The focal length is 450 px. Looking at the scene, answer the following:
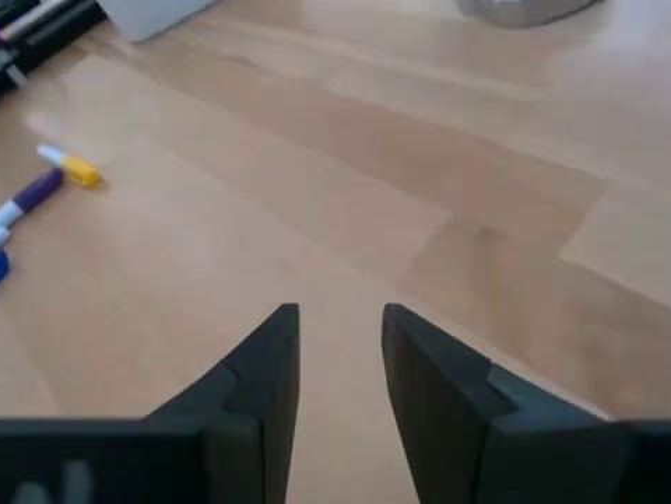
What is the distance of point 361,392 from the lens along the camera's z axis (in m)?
0.173

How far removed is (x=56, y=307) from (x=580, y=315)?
0.252 metres

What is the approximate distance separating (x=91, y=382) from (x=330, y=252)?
12.7cm

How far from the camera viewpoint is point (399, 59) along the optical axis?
299mm

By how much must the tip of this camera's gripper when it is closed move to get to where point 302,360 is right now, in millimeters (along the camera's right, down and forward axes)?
(-18, 26, 78)

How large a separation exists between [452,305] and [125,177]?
9.05 inches

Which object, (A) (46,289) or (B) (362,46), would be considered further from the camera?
(B) (362,46)

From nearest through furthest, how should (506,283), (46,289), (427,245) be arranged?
(506,283)
(427,245)
(46,289)

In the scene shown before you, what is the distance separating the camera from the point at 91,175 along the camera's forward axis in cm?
29.8

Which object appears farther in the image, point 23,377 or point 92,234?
point 92,234

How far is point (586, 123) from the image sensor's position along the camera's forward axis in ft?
0.741

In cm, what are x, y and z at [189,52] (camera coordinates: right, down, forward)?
(-12.6, -17.1, 38.4)

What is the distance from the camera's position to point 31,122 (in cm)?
38.3

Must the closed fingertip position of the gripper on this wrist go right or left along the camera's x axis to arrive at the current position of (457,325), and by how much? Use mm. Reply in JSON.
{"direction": "right", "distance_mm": 44}

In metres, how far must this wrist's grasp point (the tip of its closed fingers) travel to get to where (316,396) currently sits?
0.077

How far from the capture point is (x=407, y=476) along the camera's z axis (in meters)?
0.153

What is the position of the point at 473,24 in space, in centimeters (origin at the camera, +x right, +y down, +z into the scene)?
(8.9, -14.8, 30.1)

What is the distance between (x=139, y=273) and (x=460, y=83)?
211mm

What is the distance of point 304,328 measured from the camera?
0.644 feet

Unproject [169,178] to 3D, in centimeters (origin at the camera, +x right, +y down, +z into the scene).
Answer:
(-10.6, -4.7, 28.4)

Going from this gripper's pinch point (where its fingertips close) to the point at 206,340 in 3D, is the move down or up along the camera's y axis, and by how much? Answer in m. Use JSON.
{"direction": "down", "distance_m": 0.021}

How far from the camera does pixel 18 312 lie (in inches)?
9.63

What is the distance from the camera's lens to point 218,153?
0.287 metres

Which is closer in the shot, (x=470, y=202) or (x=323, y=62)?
(x=470, y=202)

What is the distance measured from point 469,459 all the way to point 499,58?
263 millimetres

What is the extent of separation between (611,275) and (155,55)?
393 millimetres

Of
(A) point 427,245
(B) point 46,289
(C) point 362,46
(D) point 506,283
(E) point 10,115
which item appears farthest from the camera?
(E) point 10,115
